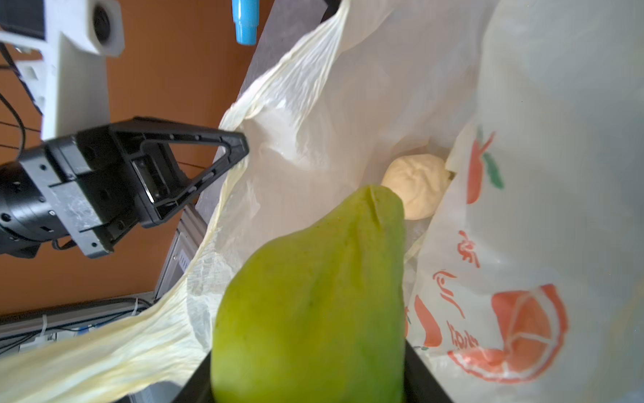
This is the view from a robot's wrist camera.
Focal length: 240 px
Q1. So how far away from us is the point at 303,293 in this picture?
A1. 6.5 centimetres

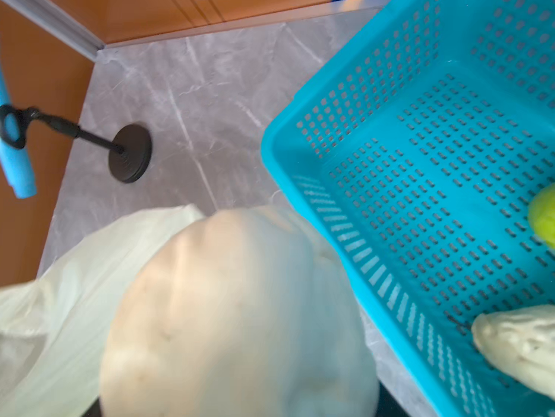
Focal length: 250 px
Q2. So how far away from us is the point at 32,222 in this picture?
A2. 53.6 centimetres

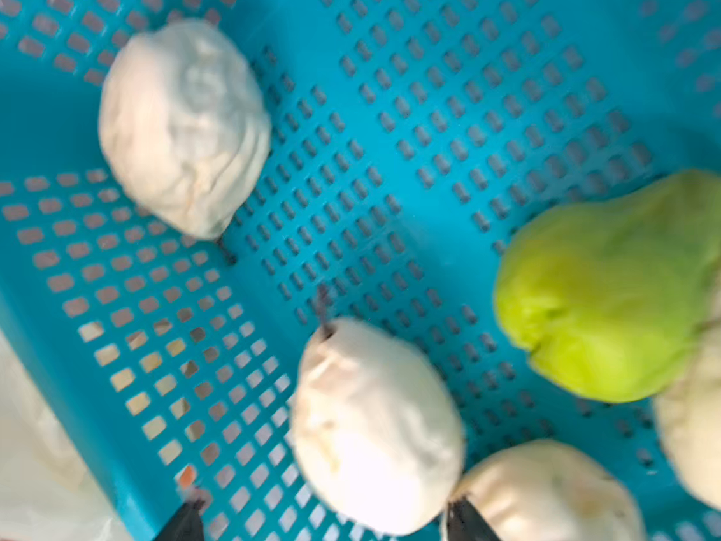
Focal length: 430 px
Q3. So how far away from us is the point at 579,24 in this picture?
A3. 18.1 centimetres

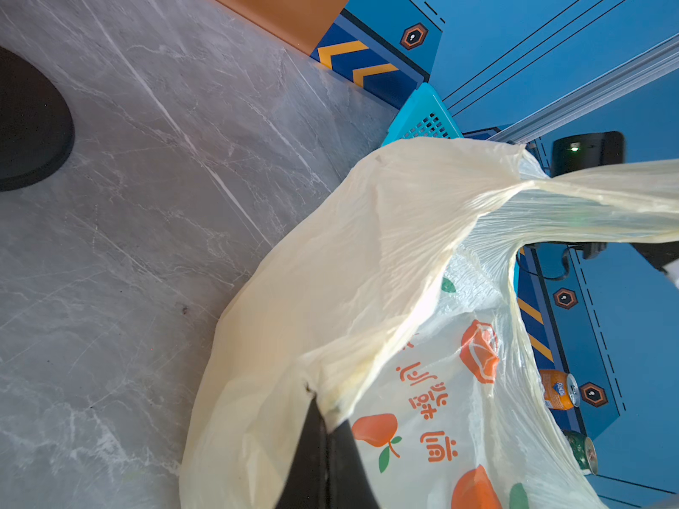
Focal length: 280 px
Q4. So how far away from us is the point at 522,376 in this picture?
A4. 23.3 centimetres

